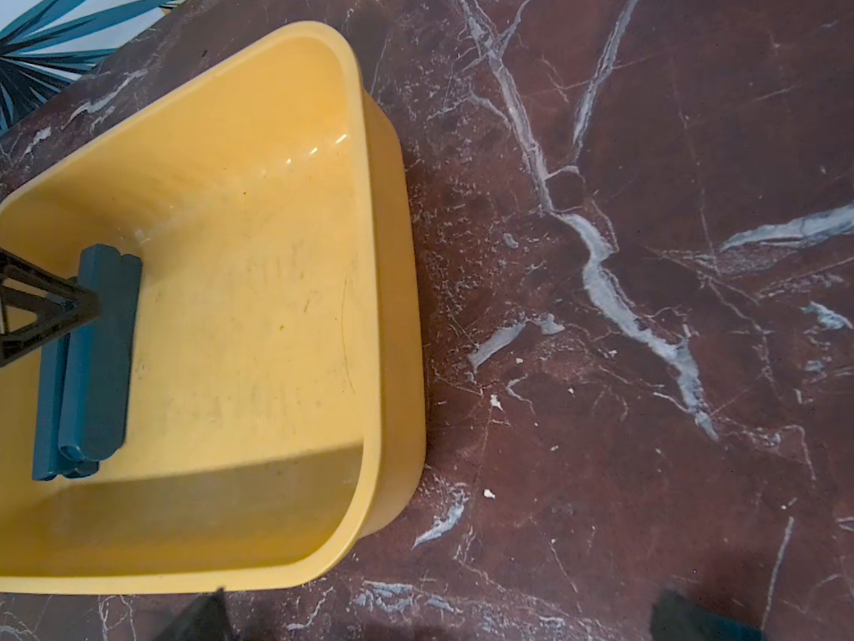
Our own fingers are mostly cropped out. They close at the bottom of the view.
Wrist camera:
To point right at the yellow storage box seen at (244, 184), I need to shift 5 inches left and 0 inches up.
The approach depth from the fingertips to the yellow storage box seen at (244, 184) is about 12 inches.
